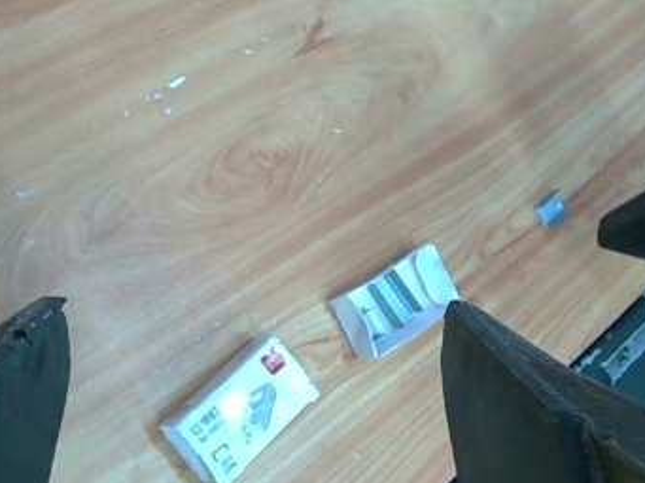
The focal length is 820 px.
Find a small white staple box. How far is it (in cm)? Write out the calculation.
Position in the image: (254, 398)
Endpoints: (188, 462), (295, 360)
Span in the image = sqrt((295 - 188)^2 + (462 - 360)^2) = 148 px
Real span: about 5.6 cm
Depth = focal length * real span / span in the image = 820 * 5.6 / 148 = 31.0 cm
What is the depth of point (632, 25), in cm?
48.5
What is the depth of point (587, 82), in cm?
45.8
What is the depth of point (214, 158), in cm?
34.0
